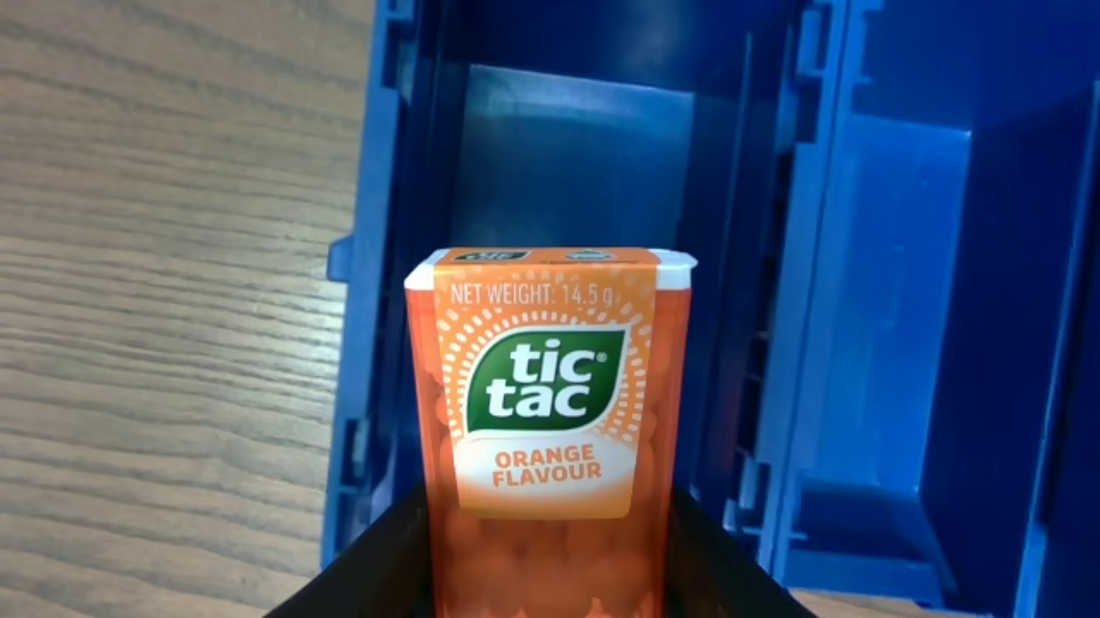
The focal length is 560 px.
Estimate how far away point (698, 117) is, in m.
0.196
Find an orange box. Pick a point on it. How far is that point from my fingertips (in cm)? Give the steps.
Where the fingertips would meet: at (539, 516), depth: about 9.6 cm
Orange box: at (547, 327), depth: about 7.3 cm
Forward = object depth - fingertip depth = 7.3 - 9.6 = -2.3 cm
Right of the fingertips: about 0.1 cm
Down from the fingertips: about -3.4 cm
Distance = sqrt(forward^2 + right^2 + down^2) = sqrt((-2.3)^2 + 0.1^2 + (-3.4)^2) = 4.1 cm
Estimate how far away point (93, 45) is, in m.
0.189
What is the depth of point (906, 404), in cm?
20.4
